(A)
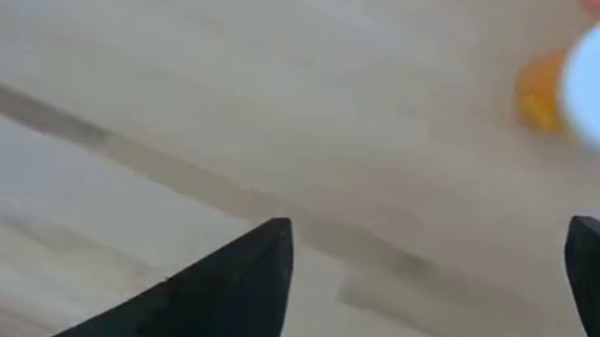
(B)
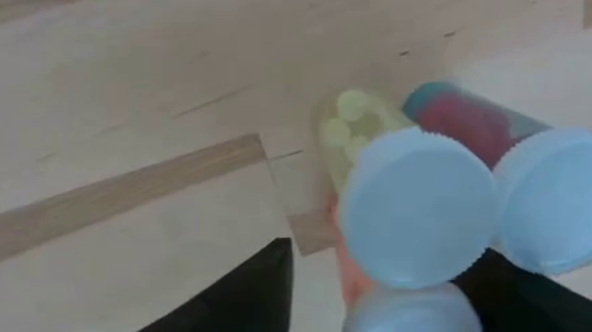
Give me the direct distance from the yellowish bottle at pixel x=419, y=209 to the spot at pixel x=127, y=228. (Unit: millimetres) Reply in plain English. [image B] About 92mm apart.
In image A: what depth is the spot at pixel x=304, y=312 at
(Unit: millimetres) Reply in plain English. The spot at pixel x=304, y=312 sits about 298mm away.
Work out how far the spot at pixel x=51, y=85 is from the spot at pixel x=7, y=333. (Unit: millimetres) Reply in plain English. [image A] It's about 153mm.
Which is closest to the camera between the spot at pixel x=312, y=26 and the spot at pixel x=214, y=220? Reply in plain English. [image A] The spot at pixel x=312, y=26 is in front.
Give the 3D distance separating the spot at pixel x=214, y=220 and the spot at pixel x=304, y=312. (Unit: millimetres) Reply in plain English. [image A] Roughly 73mm.
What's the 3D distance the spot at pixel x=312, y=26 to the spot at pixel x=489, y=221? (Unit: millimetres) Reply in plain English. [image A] I get 125mm.
